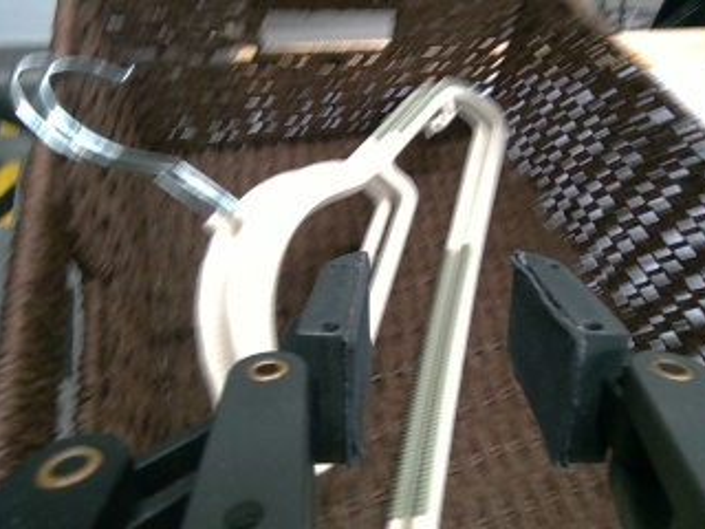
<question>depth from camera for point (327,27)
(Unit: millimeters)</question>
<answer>The distance from the camera to point (327,27) is 285 millimeters.</answer>
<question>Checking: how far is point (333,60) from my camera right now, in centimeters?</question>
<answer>Point (333,60) has a depth from the camera of 30.2 centimeters.</answer>
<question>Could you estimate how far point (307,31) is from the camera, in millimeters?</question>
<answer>The depth of point (307,31) is 284 millimeters.</answer>
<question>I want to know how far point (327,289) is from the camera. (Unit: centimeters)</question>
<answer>The estimated depth of point (327,289) from the camera is 9.1 centimeters.</answer>
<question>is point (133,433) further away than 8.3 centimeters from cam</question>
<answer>yes</answer>
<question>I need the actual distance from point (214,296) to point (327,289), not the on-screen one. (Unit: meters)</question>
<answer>The direct distance between point (214,296) and point (327,289) works out to 0.111 meters.</answer>
